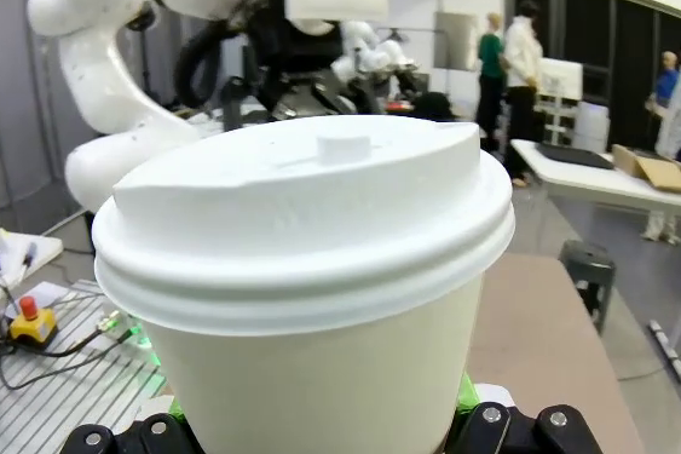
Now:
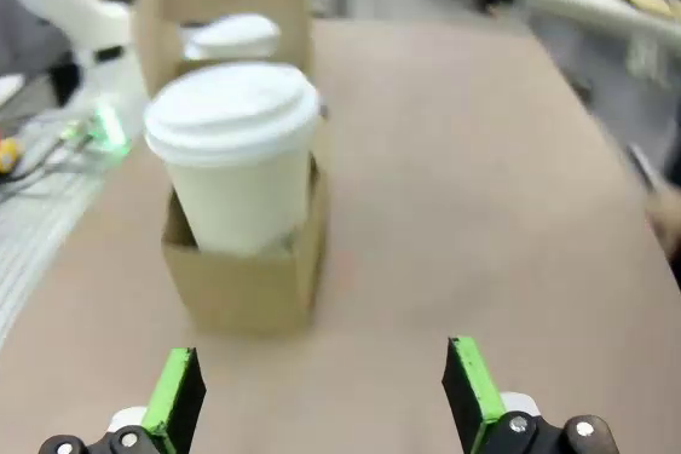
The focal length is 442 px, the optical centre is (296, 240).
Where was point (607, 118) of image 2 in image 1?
[626, 292]
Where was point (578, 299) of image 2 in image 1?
out of view
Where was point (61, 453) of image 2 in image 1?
on the gripper
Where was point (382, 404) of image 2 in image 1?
out of view
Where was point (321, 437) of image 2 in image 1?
out of view
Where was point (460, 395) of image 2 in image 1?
on the gripper
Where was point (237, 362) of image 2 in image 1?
out of view
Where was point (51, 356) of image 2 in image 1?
out of view
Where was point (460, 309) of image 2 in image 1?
out of view
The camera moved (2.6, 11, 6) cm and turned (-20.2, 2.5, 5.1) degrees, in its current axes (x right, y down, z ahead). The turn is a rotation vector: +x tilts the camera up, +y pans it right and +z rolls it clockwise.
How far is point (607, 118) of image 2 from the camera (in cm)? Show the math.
In image 1: (626, 292)
Lens distortion: too large to triangulate
Estimated depth ~ 220.8 cm
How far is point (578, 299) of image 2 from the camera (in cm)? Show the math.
In image 1: out of view, so can't triangulate
Estimated depth ~ 30.5 cm
